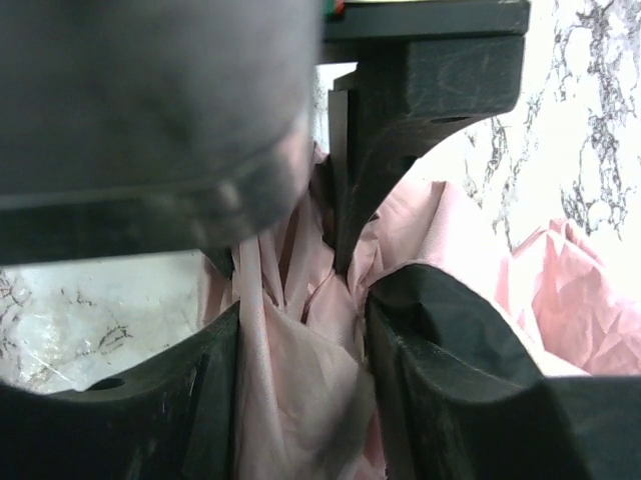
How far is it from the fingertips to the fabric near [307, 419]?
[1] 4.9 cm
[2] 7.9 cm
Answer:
[1] 4.9 cm
